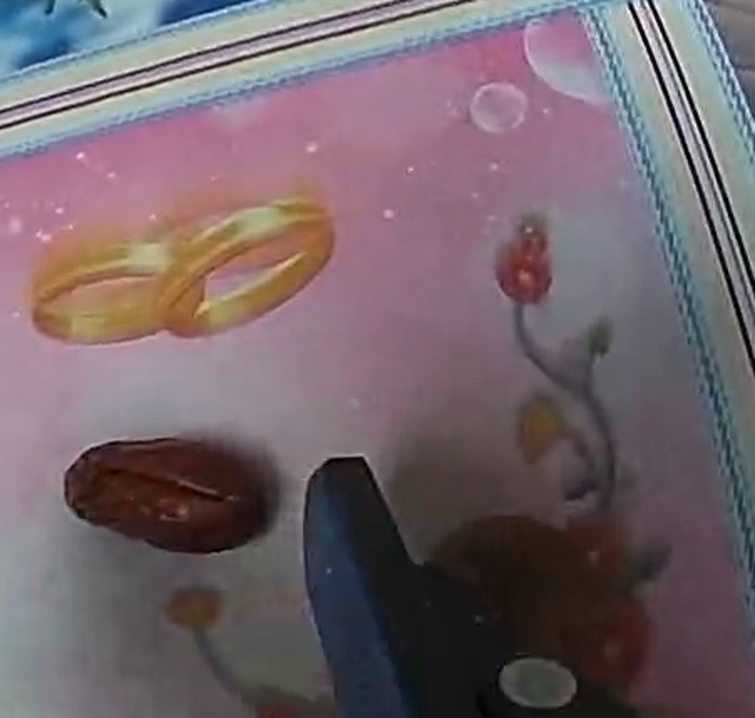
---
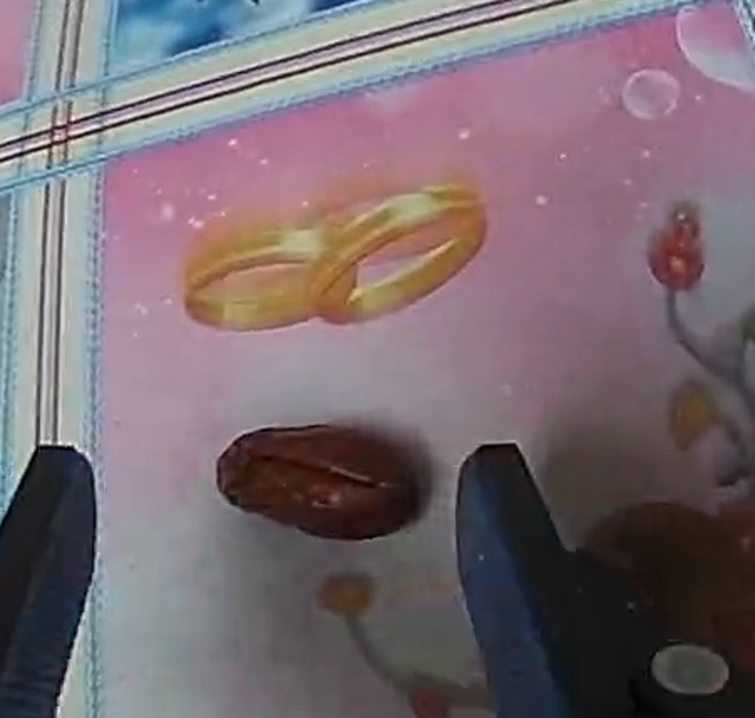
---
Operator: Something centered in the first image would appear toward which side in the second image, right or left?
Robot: Right.
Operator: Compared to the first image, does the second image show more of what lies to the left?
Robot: Yes.
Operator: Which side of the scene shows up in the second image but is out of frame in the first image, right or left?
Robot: Left.
